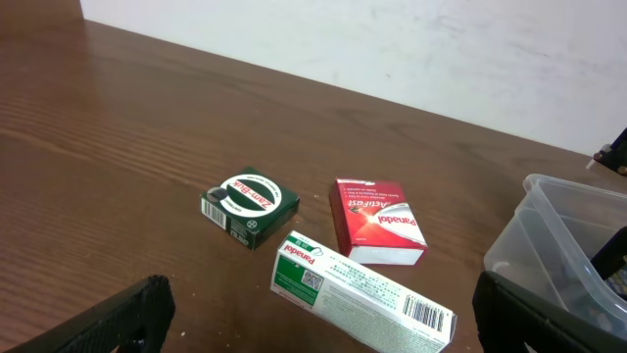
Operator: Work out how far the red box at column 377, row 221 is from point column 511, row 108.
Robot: 418 mm
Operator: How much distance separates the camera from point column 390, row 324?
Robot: 201 mm
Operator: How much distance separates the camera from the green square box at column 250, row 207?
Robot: 277 mm
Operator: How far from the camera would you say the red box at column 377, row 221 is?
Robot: 290 mm
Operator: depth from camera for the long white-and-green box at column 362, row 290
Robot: 206 mm
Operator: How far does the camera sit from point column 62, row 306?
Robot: 210 mm
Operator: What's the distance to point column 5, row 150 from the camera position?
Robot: 310 mm
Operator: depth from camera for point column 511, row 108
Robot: 551 mm
